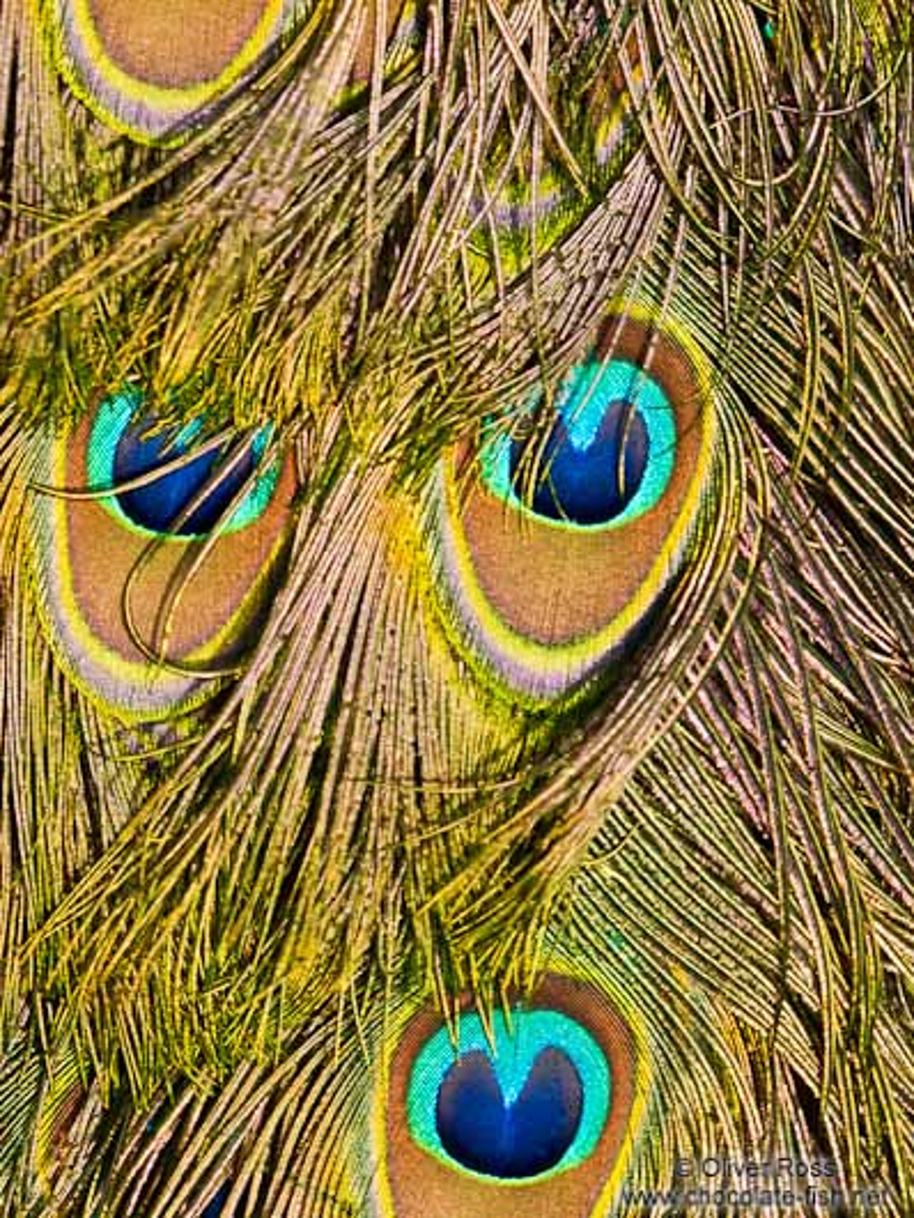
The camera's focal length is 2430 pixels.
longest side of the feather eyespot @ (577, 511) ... 4.1 cm
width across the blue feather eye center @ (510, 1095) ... 2.2 cm
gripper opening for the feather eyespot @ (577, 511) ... 2.7 cm
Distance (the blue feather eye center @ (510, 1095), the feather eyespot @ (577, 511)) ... 6.3 cm
